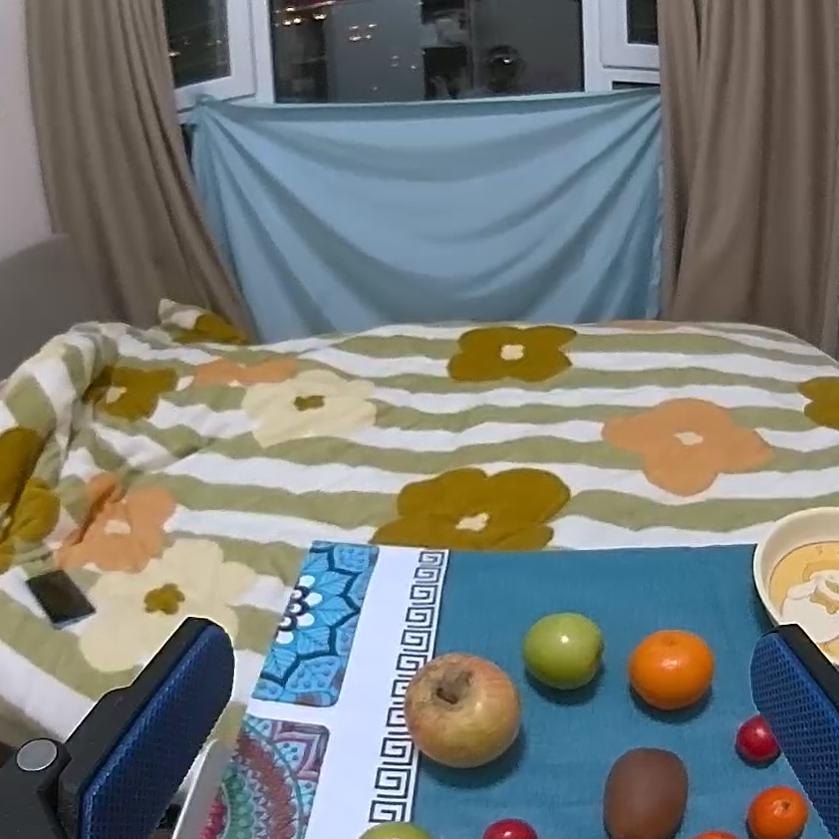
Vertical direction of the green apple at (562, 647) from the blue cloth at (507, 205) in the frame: down
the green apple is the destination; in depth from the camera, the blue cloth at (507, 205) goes closer
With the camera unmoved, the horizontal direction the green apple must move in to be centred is left.
